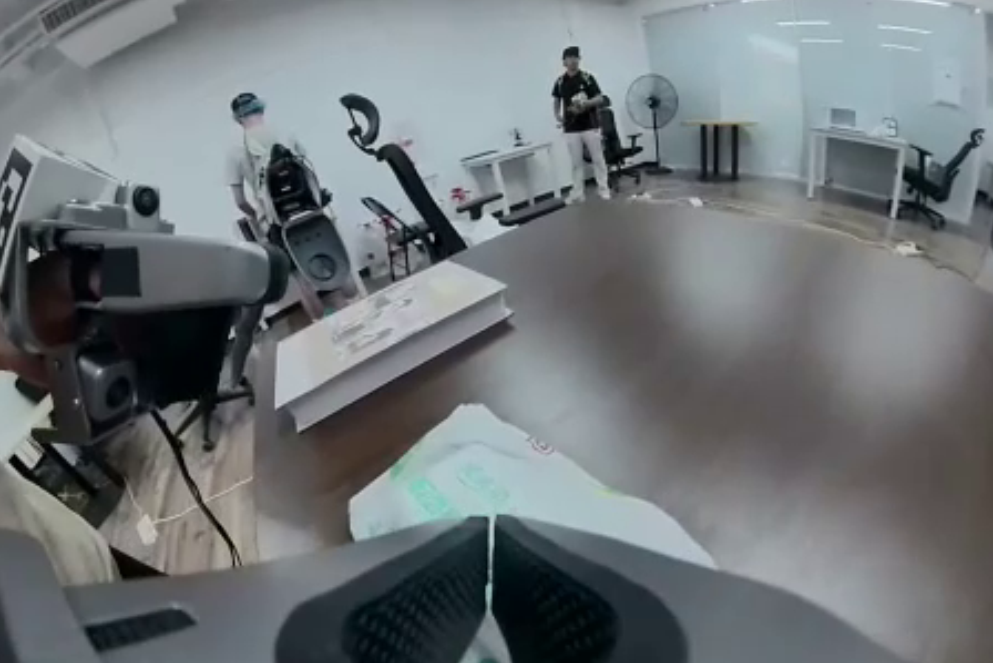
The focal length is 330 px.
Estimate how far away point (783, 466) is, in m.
0.167
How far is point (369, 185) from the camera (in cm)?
290.2
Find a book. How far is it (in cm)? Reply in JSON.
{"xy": [417, 318], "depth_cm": 36.2}
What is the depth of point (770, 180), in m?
3.116
